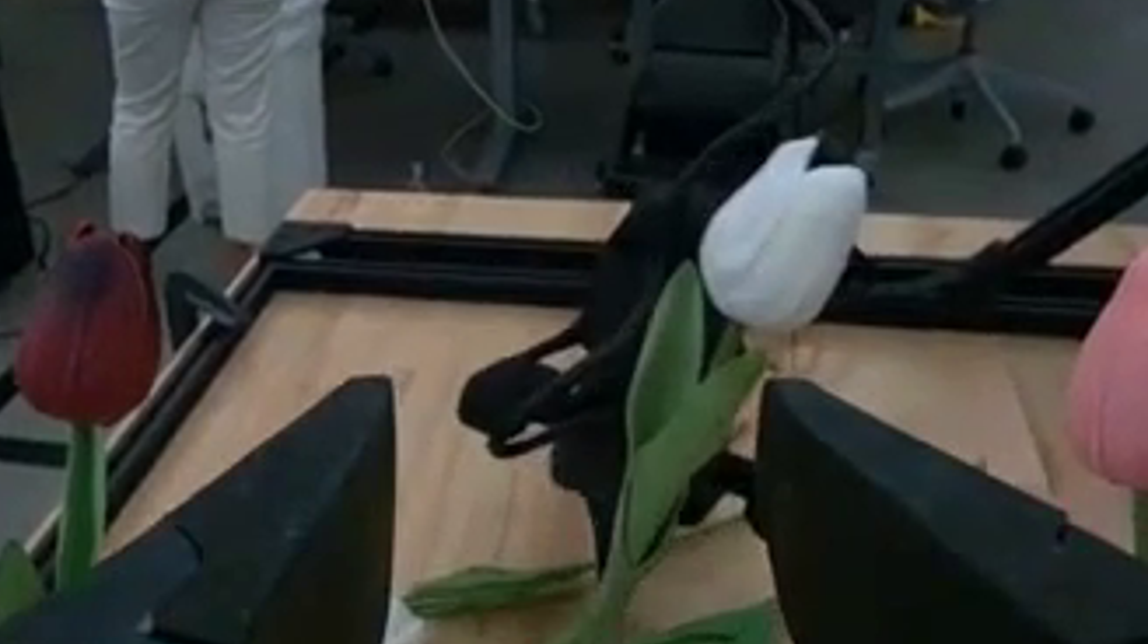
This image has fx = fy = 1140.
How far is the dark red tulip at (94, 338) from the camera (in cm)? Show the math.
Real size ≈ 4.3 cm
Endpoints: (64, 422), (128, 244)
Apparent size = sqrt((128 - 64)^2 + (422 - 244)^2) = 189 px
Depth = focal length * real size / apparent size = 1140 * 4.3 / 189 = 25.9 cm
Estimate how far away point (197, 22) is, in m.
2.320
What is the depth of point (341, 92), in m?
3.625
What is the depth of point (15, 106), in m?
3.575
